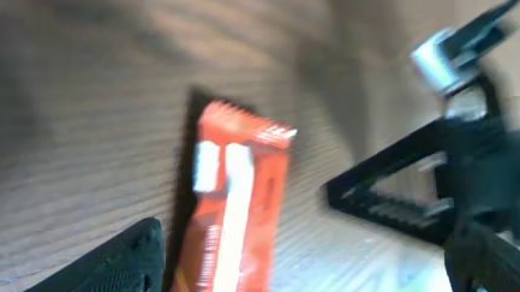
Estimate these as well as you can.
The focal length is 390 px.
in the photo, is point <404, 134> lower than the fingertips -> no
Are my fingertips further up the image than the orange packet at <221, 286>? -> yes
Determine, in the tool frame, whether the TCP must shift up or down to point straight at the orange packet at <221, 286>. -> down
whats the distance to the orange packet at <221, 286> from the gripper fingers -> 8.3 cm
